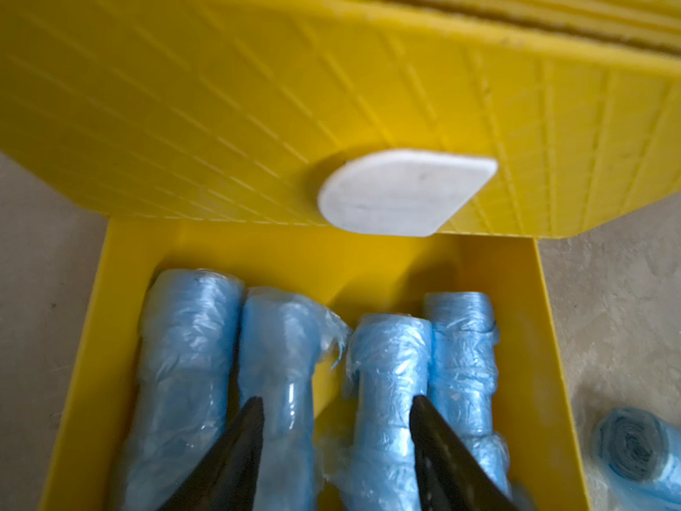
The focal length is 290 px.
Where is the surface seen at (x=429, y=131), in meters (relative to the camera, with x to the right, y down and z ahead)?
(0.019, -0.025, 0.061)

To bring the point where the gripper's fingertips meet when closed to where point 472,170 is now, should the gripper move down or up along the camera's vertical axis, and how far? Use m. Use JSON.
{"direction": "up", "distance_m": 0.066}

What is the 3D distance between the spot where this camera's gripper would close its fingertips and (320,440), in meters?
0.066

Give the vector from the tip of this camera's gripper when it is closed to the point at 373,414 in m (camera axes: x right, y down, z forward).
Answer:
(0.015, 0.018, 0.034)

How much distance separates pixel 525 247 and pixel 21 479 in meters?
0.254

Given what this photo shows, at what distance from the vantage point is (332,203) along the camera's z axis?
70 mm

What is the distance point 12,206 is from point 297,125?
0.682 ft

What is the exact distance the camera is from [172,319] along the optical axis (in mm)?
122

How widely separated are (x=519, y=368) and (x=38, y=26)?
0.183m

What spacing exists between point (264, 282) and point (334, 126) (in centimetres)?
12.3

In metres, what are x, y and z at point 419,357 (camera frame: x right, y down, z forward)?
(0.038, 0.046, 0.139)

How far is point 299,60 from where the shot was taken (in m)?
0.046

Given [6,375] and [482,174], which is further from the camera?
[6,375]

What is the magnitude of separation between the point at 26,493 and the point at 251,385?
0.111 meters

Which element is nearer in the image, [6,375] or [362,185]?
[362,185]

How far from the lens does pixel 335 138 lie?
62 mm

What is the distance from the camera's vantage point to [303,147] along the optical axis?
0.065 metres

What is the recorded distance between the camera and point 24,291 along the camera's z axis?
0.498ft

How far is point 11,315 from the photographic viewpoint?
14.8 cm

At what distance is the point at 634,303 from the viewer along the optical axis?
0.710 ft

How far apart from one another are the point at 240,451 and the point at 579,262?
0.258 m

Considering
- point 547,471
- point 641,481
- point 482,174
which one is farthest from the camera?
point 641,481

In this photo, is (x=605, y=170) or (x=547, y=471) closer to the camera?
(x=605, y=170)

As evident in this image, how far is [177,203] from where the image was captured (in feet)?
0.283

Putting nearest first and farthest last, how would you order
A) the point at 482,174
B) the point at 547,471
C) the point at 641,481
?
the point at 482,174 < the point at 547,471 < the point at 641,481

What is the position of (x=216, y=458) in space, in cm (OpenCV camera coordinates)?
(-2.9, 4.5, 6.9)

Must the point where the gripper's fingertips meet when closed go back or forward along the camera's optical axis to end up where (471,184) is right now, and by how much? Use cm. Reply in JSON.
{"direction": "back", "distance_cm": 3.2}
